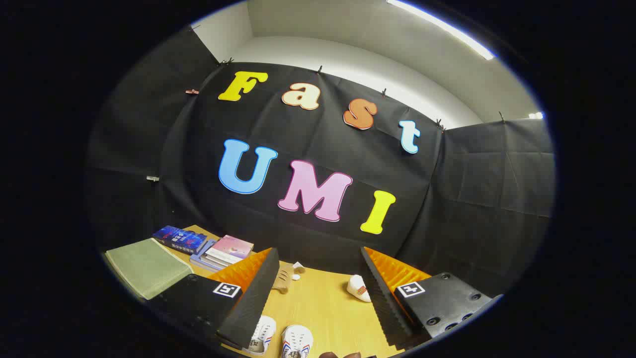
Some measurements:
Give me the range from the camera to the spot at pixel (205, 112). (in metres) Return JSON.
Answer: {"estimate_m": 0.861}
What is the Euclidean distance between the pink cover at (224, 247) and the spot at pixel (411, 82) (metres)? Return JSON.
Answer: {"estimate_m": 2.073}
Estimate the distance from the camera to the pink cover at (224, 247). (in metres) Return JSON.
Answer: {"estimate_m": 0.591}
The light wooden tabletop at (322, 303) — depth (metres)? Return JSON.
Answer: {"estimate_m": 0.491}
